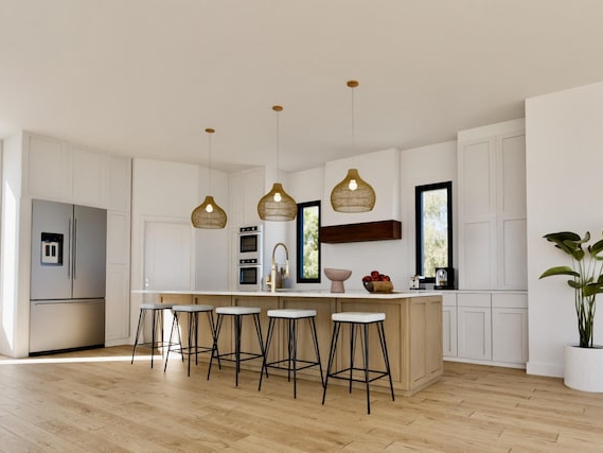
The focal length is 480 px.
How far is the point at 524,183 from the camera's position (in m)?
5.75

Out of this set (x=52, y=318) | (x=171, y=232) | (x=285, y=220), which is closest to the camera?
(x=285, y=220)

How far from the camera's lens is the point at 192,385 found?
4537 millimetres

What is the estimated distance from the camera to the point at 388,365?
400 centimetres

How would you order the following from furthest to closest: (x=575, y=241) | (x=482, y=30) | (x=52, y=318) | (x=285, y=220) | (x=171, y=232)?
(x=171, y=232) → (x=52, y=318) → (x=285, y=220) → (x=575, y=241) → (x=482, y=30)

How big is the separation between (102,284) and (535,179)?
601cm

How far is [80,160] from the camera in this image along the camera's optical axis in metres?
7.12

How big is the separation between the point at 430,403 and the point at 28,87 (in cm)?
493

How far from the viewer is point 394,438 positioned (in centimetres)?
302

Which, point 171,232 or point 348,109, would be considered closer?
point 348,109

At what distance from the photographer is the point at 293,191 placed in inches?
342

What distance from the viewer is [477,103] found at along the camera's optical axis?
5.31 m

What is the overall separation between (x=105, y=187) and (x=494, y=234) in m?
5.66

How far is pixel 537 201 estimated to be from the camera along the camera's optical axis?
508 centimetres

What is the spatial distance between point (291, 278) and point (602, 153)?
16.9 ft

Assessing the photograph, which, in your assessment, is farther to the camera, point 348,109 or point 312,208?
point 312,208

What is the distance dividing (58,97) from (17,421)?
3356mm

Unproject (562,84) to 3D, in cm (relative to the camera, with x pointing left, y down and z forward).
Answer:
(-265, -144, 481)

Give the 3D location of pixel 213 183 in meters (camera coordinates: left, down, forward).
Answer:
(1.58, -0.78, 8.61)

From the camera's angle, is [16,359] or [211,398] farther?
[16,359]

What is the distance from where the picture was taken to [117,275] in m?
7.40

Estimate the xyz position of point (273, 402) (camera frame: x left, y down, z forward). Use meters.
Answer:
(0.22, 1.44, 3.91)

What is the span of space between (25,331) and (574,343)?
21.4 ft
